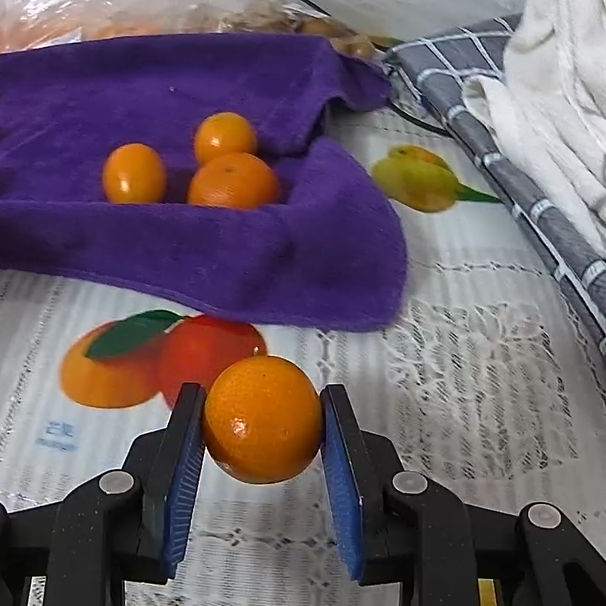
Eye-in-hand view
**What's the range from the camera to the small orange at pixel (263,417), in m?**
0.100 meters

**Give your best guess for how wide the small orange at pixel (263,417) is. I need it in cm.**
2.8 centimeters

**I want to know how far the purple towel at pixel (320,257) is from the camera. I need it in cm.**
16.8 centimeters

